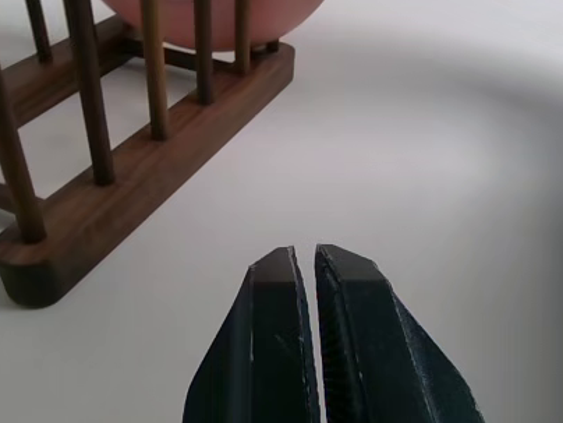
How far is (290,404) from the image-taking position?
0.063 m

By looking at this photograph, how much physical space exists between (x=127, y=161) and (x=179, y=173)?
0.079 feet

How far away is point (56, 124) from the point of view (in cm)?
27.8

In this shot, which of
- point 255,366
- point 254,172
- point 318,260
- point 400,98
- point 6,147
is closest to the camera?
point 255,366

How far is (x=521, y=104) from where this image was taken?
0.323 m

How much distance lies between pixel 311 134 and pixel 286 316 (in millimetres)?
213

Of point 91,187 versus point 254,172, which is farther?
point 254,172

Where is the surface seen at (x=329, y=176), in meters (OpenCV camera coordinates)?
(0.021, -0.016, 0.253)

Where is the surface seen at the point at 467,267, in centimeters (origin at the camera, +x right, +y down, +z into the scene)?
(6.9, 2.1, 21.1)

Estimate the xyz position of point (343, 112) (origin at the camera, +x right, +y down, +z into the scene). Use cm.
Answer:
(3.3, -5.3, 30.0)

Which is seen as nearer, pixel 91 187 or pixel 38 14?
pixel 91 187

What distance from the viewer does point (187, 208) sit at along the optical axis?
0.229 meters

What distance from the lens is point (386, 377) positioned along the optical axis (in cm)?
6.6

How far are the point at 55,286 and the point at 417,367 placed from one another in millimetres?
146

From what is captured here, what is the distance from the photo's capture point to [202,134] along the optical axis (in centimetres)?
25.0

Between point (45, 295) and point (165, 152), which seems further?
point (165, 152)

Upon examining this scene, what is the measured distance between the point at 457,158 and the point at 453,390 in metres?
0.218

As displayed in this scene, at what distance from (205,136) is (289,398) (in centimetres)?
20.1

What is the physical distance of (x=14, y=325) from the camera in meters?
0.174

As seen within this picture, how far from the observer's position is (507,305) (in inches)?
7.79

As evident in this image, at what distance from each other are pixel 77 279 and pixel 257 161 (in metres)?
0.103

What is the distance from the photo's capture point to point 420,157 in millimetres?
270

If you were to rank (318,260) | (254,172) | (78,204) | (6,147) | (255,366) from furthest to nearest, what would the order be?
(254,172) > (78,204) > (6,147) > (318,260) > (255,366)
